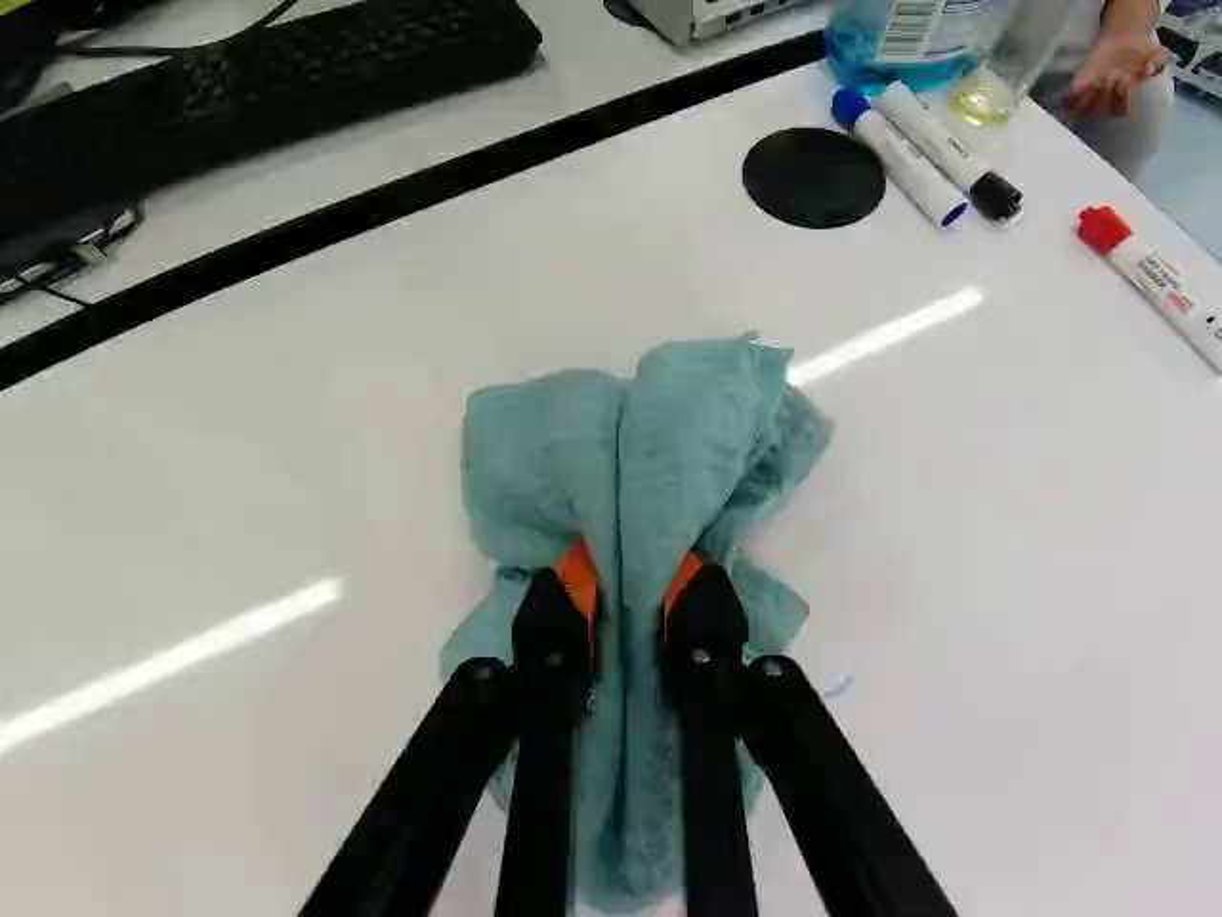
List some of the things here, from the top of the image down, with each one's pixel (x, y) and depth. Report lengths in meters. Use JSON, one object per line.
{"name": "clear plastic bottle", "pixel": [871, 44], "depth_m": 0.289}
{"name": "clear plastic bottle", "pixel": [988, 96], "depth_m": 0.299}

